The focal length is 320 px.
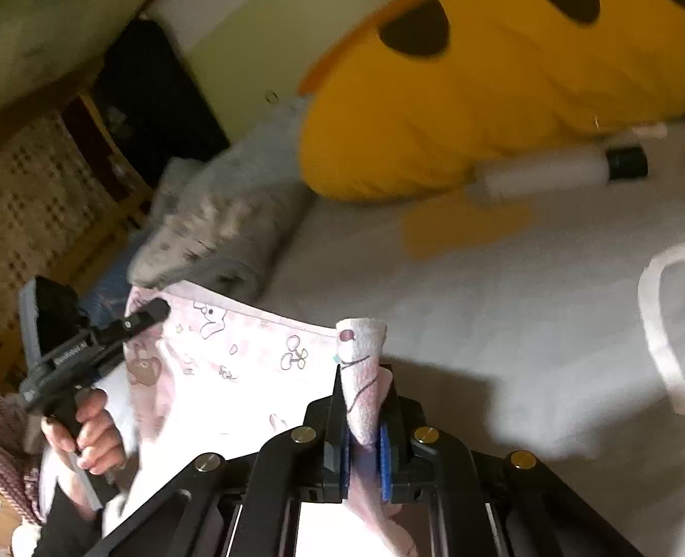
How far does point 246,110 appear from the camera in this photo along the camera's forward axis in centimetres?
89.7

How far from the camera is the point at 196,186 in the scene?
82.6 centimetres

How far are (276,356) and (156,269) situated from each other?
12.40 inches

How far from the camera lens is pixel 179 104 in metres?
0.85

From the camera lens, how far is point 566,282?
6.15 inches

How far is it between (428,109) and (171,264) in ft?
1.15

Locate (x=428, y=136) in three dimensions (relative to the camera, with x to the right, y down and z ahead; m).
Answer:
(0.077, -0.131, 0.259)

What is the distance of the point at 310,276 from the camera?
32.0cm

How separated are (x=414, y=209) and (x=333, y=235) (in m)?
0.10

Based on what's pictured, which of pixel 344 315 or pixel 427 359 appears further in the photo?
pixel 344 315

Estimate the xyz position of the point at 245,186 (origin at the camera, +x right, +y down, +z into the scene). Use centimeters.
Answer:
(-21.8, -20.6, 65.6)

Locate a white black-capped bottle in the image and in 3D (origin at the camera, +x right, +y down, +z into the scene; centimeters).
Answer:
(557, 173), at (18.9, -9.7, 22.0)

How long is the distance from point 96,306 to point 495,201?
37.16 inches

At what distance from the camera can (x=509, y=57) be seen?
0.20 m

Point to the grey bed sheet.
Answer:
(542,316)

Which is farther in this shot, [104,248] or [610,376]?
[104,248]

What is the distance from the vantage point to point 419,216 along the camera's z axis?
29.9 centimetres

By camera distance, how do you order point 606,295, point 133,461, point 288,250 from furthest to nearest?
1. point 288,250
2. point 133,461
3. point 606,295

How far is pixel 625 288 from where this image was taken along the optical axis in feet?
0.41

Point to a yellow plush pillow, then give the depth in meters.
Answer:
(516, 76), 0.208 meters
